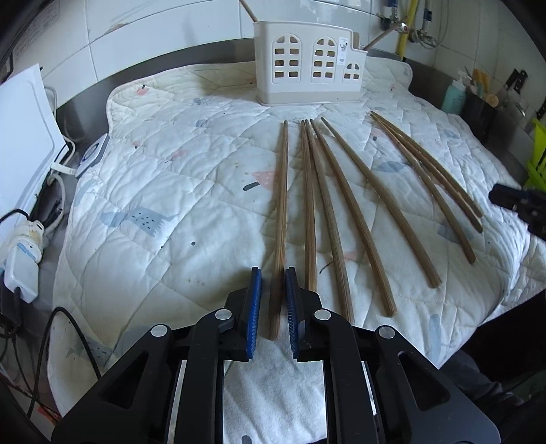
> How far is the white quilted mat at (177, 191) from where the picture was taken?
17.3 cm.
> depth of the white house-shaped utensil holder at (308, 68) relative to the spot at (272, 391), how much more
17.5 cm.
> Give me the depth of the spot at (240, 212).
15.8 cm.
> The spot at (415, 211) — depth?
16.0 cm.
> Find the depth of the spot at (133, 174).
19.4 cm.
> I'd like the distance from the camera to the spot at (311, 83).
28.0 cm.
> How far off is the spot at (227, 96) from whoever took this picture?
33.7 cm.
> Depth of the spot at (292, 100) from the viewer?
29.8 cm.
